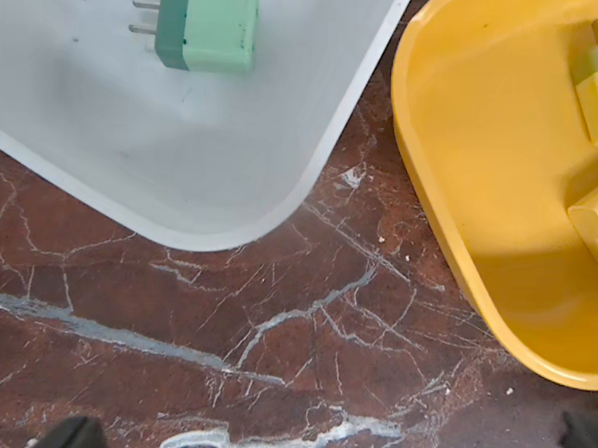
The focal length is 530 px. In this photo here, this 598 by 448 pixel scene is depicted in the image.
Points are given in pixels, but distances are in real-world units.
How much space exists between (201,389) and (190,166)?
99 mm

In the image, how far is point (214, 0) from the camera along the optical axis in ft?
0.812

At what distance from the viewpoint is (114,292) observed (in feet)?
0.892

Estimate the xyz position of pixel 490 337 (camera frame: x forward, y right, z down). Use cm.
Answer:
(27.1, 9.6, 5.1)

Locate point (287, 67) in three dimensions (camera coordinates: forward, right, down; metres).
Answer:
(0.273, -0.006, -0.078)

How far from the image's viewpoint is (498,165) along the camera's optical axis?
0.884 ft

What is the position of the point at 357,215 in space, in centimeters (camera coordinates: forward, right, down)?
(27.3, 3.0, -0.6)

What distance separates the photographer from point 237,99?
10.73 inches

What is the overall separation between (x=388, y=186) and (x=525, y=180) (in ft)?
0.232

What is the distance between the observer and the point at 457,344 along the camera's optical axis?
270mm

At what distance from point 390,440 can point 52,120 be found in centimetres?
21.4

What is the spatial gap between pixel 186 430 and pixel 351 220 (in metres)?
0.120

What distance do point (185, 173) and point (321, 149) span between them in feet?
0.298

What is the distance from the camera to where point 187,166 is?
0.890 feet

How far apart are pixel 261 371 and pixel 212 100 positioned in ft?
0.416

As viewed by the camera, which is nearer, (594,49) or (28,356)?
(594,49)

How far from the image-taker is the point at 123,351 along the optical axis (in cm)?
27.1

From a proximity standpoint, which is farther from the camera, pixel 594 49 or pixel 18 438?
pixel 18 438

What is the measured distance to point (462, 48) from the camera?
0.267m

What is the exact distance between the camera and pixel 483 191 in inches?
10.58
